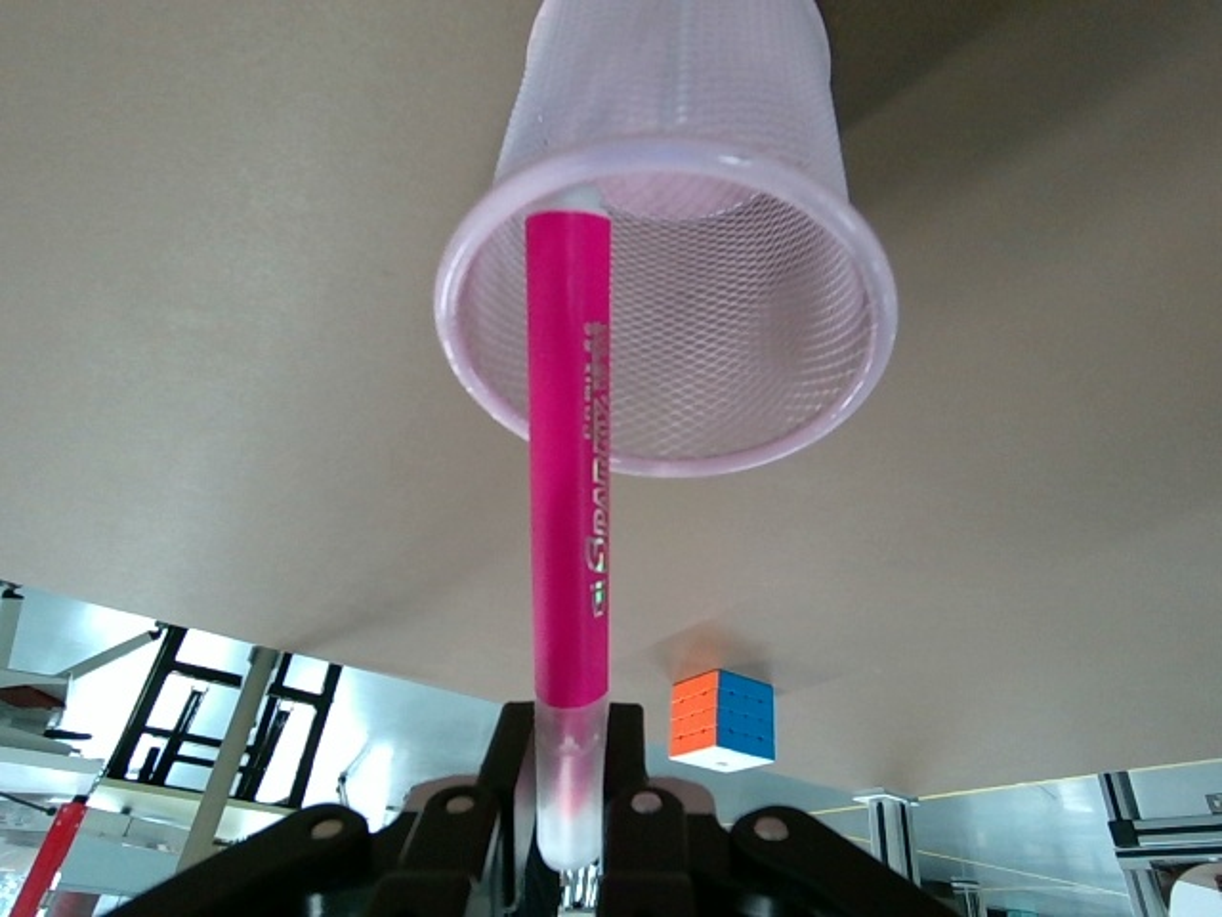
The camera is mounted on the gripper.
The z-distance from the camera to the pink marker seen at 566,237 is 117 mm.
A gripper closing on the pink marker seen at 566,237 needs an opening of about 13 mm.
